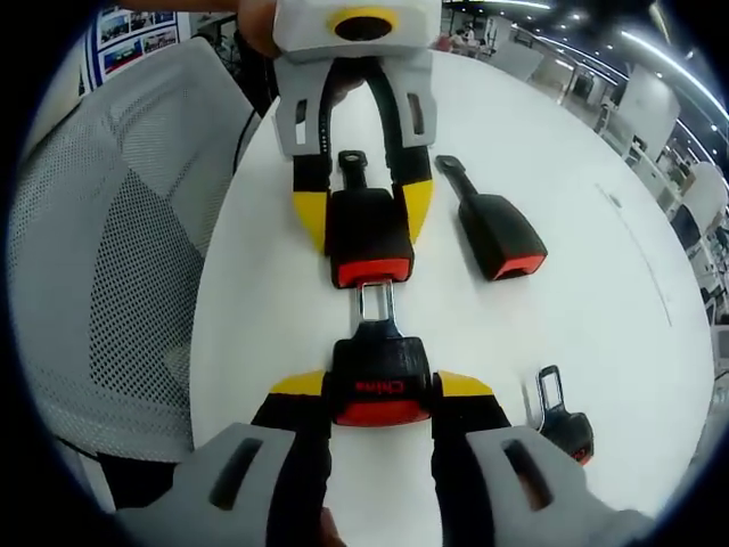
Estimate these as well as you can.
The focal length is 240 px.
Is the separation between the surface at (415, 164) and the camera under 26 cm? (yes/no)
Answer:
yes
The surface at (224, 388) is how far from the surface at (240, 250)? Use a full sentence.
Answer:
The distance of the surface at (240, 250) from the surface at (224, 388) is about 10 cm.
I want to know how far the surface at (224, 388) is from the camera. Use a full sentence.
Answer:
From the lens, the surface at (224, 388) is about 12 cm away.
Out of the surface at (275, 137) and the surface at (240, 250), which is closer in? Use a full sentence.
Answer:
In this photo, of the surface at (275, 137) and the surface at (240, 250), the one closer to the camera is the surface at (240, 250).
Between the surface at (291, 236) and the surface at (388, 143), how far is it? Use a full sentence.
Answer:
From the surface at (388, 143) to the surface at (291, 236) it is 10 cm.
Tell me the depth offset from the surface at (388, 143) to the surface at (291, 236). Use a full sentence.
Answer:
Relative to the surface at (388, 143), the surface at (291, 236) is further back by 5 cm.
